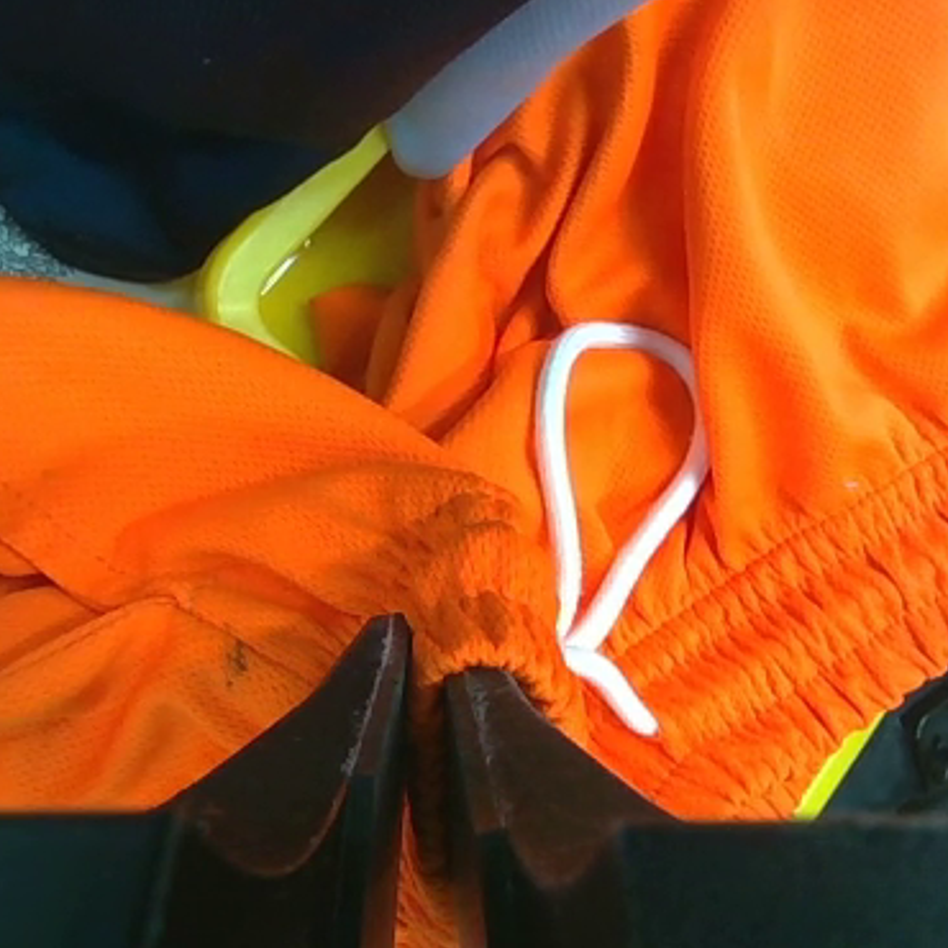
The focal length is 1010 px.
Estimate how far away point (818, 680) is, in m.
0.231
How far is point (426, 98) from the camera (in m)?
0.200
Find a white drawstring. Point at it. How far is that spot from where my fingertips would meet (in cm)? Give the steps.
Where the fingertips would meet: at (424, 643), depth ≈ 14.9 cm
White drawstring: at (582, 634), depth ≈ 21.8 cm
Ahead = object depth − fingertip depth = 21.8 − 14.9 = 6.9 cm
Right of the fingertips ≈ 3.4 cm
Down from the fingertips ≈ 0.6 cm
Total distance = √(ahead² + right² + down²) = √(6.9² + 3.4² + 0.6²) = 7.7 cm
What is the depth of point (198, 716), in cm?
18.5
